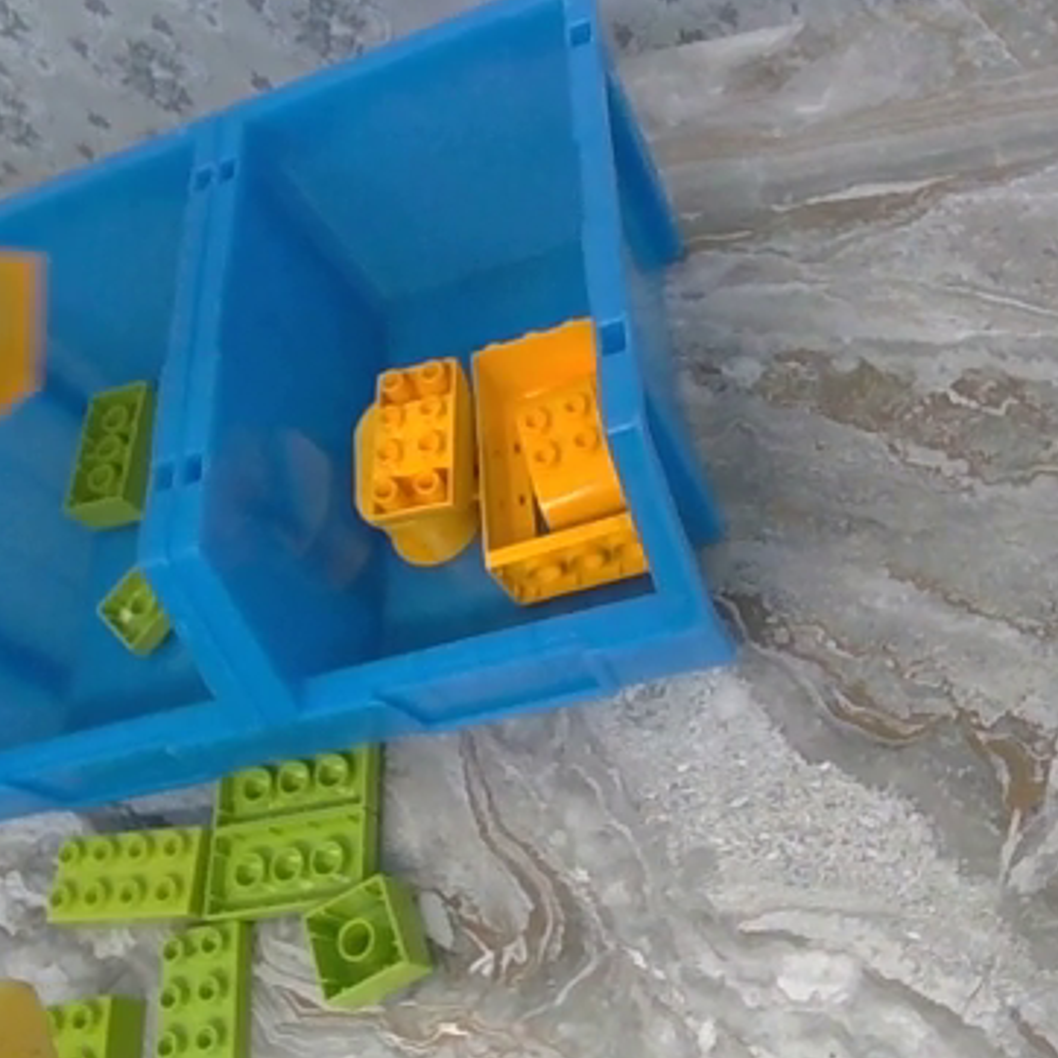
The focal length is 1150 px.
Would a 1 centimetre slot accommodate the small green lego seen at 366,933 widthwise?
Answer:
nope
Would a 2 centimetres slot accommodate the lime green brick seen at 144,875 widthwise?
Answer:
nope
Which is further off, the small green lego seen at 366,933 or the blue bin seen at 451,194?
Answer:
the blue bin
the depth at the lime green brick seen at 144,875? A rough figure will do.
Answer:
41 centimetres
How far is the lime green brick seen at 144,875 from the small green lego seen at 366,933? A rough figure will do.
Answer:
10 centimetres
